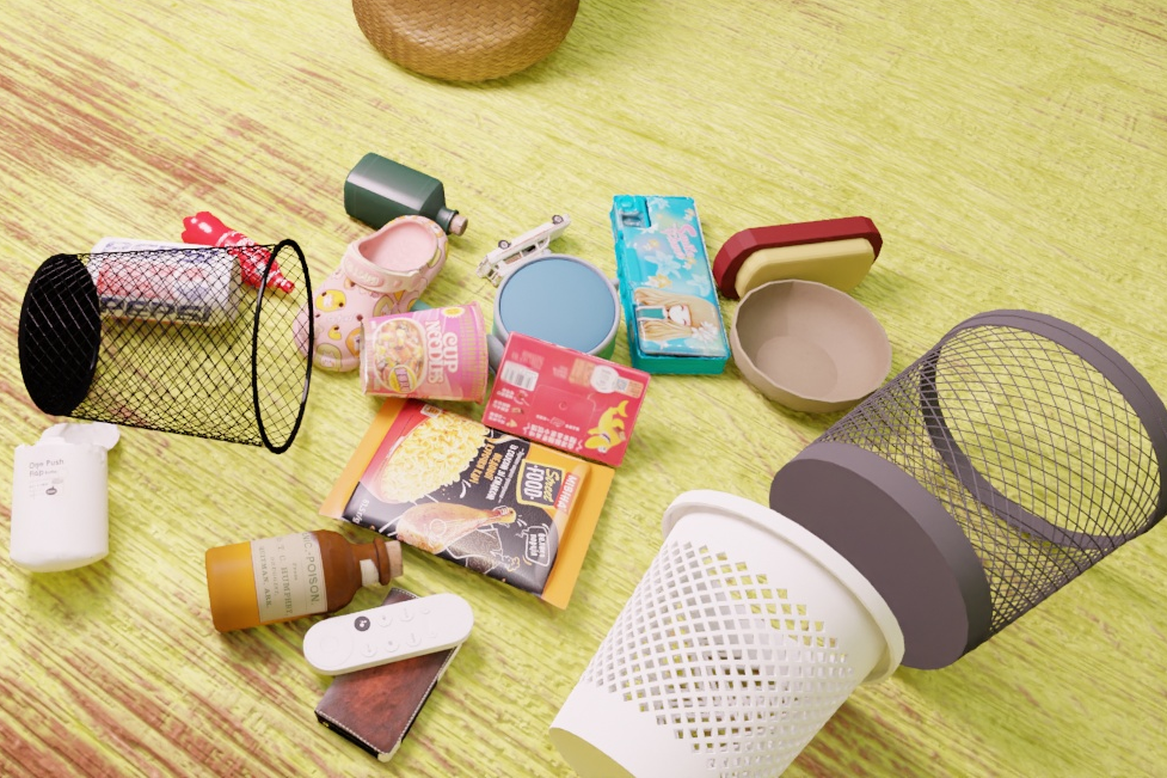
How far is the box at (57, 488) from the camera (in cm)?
92.9
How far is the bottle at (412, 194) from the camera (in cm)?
116.3
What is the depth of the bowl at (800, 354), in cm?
106.9
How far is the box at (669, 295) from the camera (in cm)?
112.9
